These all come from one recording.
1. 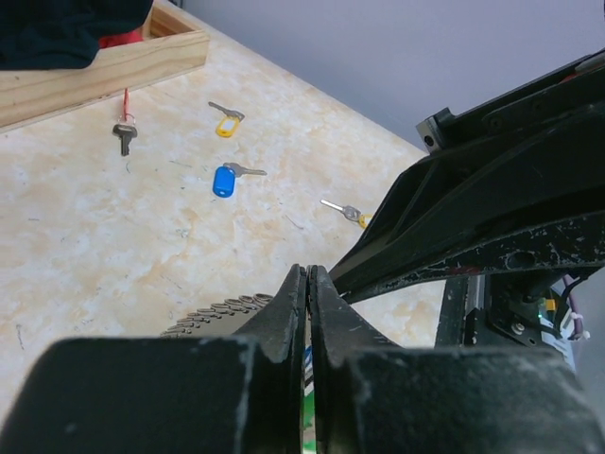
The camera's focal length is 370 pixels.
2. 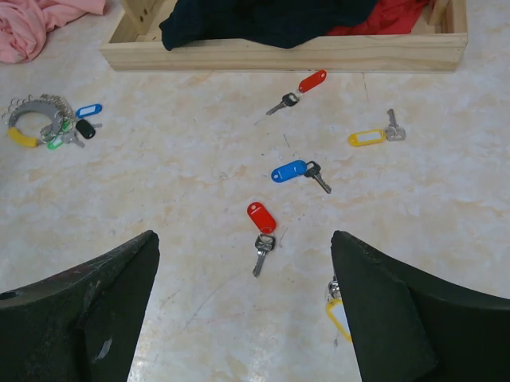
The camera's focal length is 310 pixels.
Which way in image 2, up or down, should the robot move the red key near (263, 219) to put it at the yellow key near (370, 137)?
up
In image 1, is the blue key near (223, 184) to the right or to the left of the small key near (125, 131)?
right
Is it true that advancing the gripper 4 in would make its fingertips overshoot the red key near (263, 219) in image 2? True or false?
false
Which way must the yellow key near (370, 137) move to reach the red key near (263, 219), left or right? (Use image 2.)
left
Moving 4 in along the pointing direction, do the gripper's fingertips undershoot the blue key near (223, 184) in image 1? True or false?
true
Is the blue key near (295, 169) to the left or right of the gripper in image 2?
right
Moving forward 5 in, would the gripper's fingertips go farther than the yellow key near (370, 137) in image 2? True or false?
false
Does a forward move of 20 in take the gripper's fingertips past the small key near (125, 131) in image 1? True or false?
true
